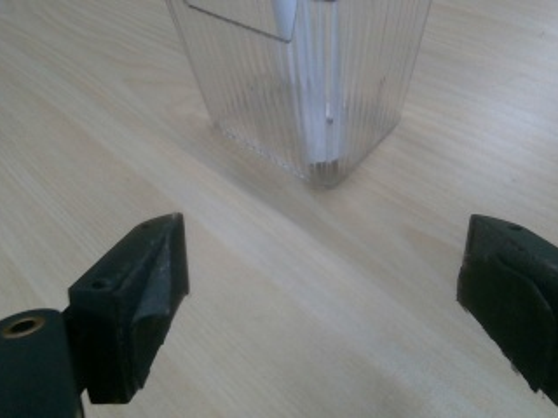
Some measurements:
Give the 3D distance separating the spot at (18, 223) and the spot at (454, 291).
9.3 inches
What depth does the camera see the spot at (243, 126) at?
8.8 inches
what's the real distance the spot at (142, 321) to the spot at (464, 53)
11.7 inches
The spot at (142, 321) — depth?
2.9 inches
